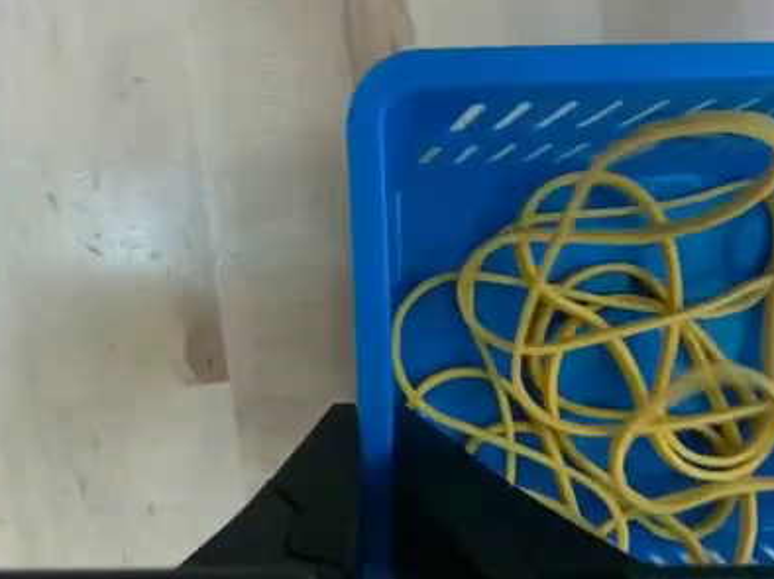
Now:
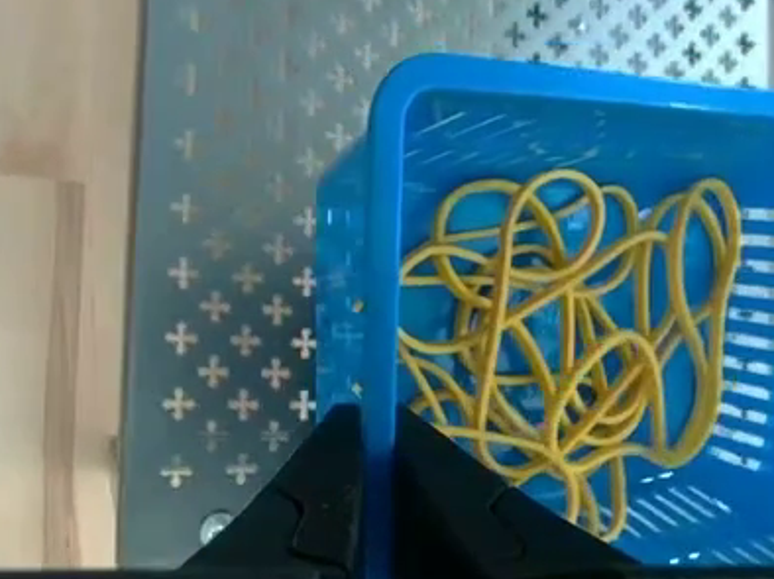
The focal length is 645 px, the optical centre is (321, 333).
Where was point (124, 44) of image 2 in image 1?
out of view
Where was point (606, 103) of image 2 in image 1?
moved
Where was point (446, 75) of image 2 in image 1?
moved
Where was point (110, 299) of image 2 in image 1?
out of view
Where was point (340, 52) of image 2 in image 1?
out of view
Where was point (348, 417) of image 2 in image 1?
on the gripper
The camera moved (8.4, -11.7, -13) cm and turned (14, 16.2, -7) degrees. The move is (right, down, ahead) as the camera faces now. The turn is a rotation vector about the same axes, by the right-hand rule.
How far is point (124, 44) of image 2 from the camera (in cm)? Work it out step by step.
Match in image 1: out of view, so can't triangulate
Depth by eye ≈ 28.4 cm
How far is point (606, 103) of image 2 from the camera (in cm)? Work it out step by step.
Match in image 1: it moved, so can't triangulate
Depth by eye ≈ 9.0 cm
